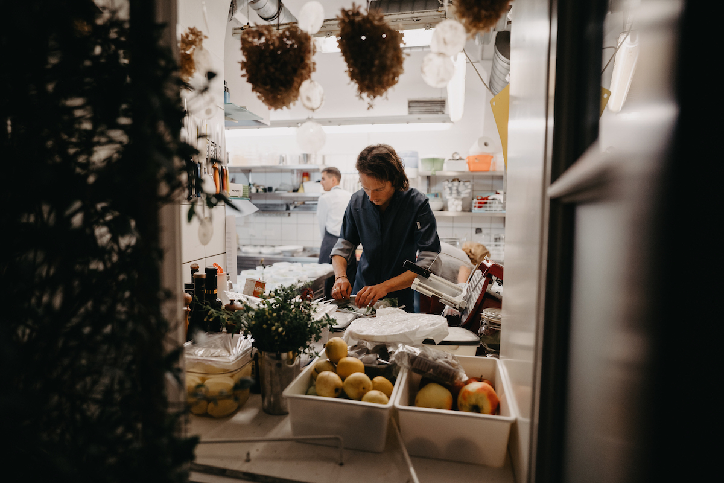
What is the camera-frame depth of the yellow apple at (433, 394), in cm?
101.3
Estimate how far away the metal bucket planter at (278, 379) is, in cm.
110.2
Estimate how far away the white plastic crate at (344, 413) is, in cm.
95.8
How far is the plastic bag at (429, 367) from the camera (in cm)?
107.1
